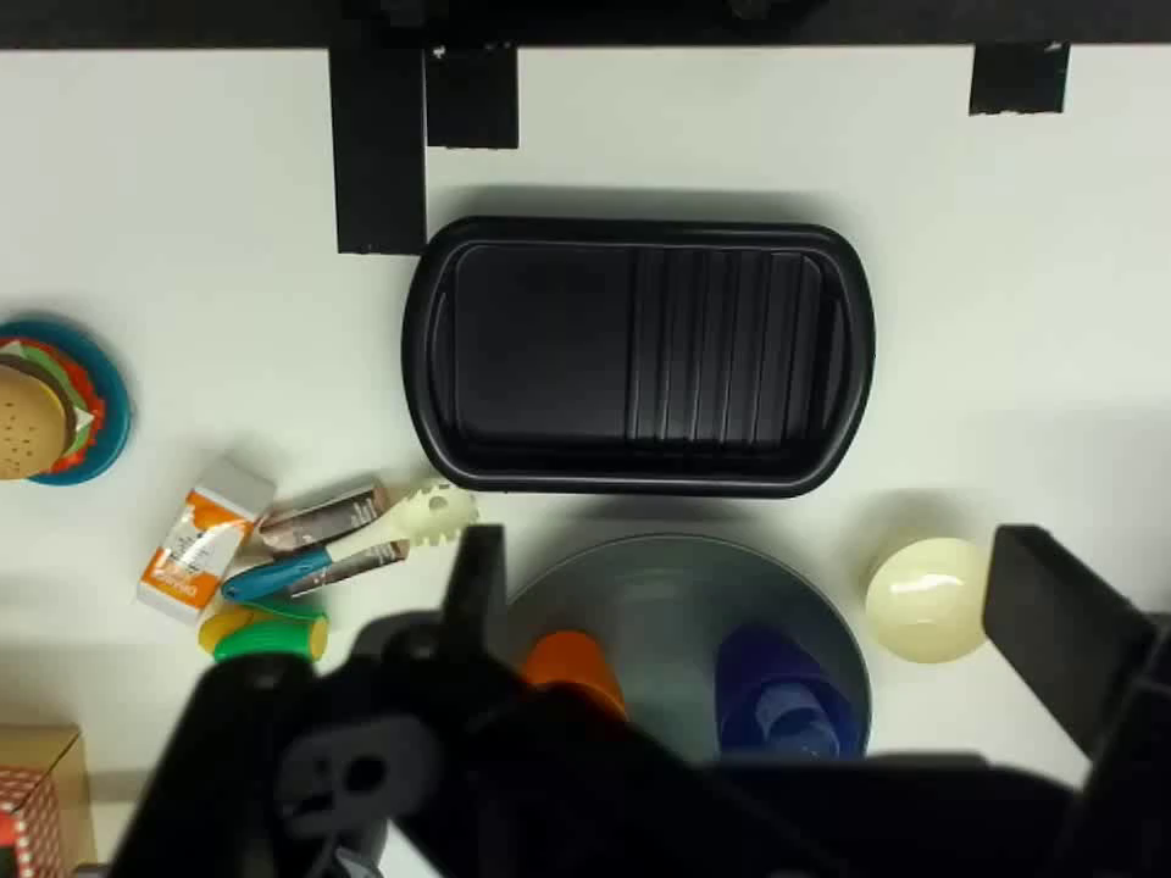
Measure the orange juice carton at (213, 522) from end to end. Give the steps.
True size ≈ 9.1 cm
Edges: (161, 610), (245, 471)
Apparent size = √((245 − 161)² + (610 − 471)²) = 162 px
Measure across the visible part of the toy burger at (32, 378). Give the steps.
True size ≈ 9.2 cm
Edges: (23, 478), (38, 319)
Apparent size = √((38 − 23)² + (478 − 319)²) = 160 px
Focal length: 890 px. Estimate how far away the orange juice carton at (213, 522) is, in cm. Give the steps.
Depth = focal length × true size ÷ apparent size = 890 × 9.1 ÷ 162 = 50.0 cm
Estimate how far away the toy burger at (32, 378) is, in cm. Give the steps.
Depth = focal length × true size ÷ apparent size = 890 × 9.2 ÷ 160 = 51.2 cm
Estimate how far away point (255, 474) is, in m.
0.540
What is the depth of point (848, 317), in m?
0.491
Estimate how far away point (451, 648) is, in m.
0.115
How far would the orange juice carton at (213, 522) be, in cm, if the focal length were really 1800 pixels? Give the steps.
Depth = focal length × true size ÷ apparent size = 1800 × 9.1 ÷ 162 = 101.1 cm
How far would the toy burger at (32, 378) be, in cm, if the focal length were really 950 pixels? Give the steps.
Depth = focal length × true size ÷ apparent size = 950 × 9.2 ÷ 160 = 54.6 cm
